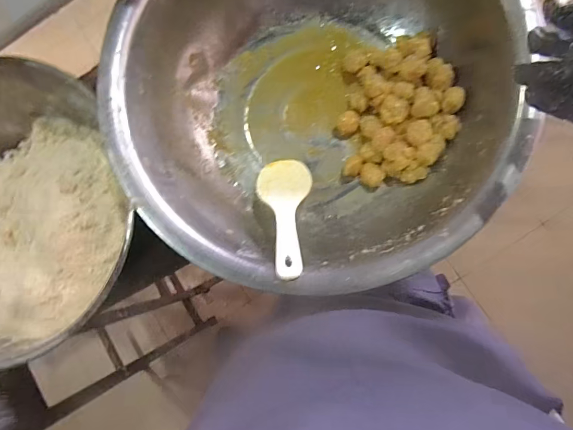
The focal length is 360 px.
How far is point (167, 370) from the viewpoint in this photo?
116.7 centimetres

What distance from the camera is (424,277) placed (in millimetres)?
428

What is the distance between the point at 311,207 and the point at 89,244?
254mm

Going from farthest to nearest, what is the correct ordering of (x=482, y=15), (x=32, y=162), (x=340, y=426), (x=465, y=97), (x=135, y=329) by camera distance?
(x=135, y=329), (x=32, y=162), (x=465, y=97), (x=482, y=15), (x=340, y=426)

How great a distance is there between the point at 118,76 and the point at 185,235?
18.1 centimetres

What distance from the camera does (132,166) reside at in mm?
355

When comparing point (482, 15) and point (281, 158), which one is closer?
point (482, 15)

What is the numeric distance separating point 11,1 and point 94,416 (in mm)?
1233

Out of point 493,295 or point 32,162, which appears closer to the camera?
point 32,162

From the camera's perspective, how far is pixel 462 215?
12.32 inches

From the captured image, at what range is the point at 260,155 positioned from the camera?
1.524 feet

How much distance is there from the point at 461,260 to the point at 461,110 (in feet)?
2.643

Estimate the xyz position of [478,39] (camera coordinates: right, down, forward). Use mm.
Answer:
(197, -180, 371)

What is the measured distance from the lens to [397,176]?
1.393 ft

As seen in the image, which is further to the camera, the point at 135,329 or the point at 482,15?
the point at 135,329

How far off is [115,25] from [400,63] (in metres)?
0.309

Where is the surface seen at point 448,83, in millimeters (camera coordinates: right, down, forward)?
(178, -145, 400)

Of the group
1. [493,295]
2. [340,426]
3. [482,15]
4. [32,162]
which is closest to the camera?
[340,426]

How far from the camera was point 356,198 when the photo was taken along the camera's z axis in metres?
0.443

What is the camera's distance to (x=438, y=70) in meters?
0.403

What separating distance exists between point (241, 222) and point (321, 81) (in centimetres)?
20.7

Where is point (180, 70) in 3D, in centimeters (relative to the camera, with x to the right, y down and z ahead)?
(-13.0, -17.7, 44.5)

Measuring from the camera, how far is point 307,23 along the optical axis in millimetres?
475
